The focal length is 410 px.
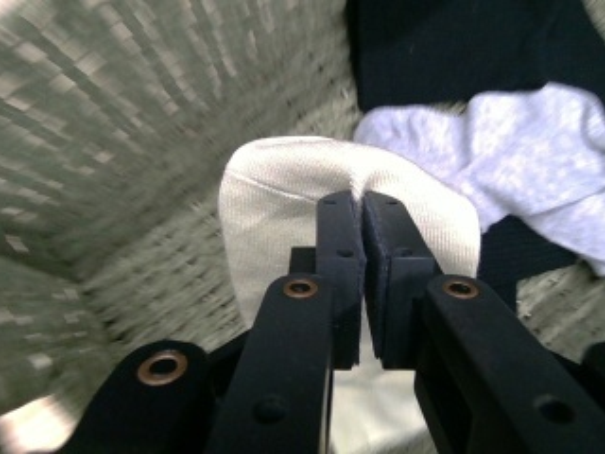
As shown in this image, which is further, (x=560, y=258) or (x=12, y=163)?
(x=560, y=258)

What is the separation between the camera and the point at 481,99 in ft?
0.735

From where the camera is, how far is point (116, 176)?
232 millimetres

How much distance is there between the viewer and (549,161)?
204mm

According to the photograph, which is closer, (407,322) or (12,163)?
(407,322)

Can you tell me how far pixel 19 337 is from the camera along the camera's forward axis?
0.160m

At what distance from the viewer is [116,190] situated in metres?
0.235

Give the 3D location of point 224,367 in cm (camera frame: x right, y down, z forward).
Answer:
(-1.3, 2.4, 7.1)

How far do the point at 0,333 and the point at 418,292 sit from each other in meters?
0.151

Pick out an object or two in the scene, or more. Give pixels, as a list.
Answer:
- cream sock (288,190)

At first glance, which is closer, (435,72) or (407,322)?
(407,322)

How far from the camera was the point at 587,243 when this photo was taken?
8.00 inches

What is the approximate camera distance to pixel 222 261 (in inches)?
9.05

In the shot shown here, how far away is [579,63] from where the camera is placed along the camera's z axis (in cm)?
23.2

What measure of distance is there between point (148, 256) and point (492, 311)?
7.89 inches

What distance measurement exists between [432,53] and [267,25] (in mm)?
97

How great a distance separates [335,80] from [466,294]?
0.195 metres

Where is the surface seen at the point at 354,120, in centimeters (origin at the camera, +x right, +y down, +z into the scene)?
(3.1, -6.2, 23.9)
